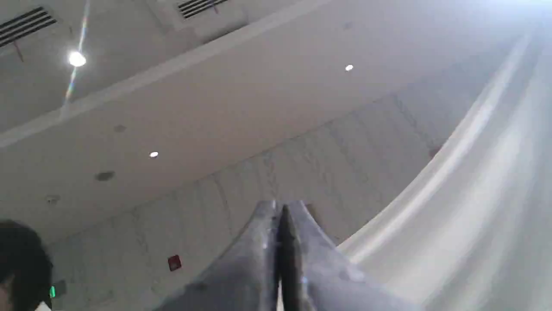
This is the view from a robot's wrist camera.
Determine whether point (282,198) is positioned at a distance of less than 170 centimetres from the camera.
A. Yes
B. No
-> B
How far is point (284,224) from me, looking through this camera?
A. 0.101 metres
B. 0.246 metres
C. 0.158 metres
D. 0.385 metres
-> A
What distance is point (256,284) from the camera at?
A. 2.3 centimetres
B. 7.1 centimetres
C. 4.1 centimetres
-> B
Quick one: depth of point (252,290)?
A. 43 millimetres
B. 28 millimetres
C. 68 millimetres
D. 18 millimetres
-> C
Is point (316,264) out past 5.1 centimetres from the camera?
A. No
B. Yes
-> B
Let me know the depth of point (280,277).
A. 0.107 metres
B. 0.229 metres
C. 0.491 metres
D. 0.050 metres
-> A
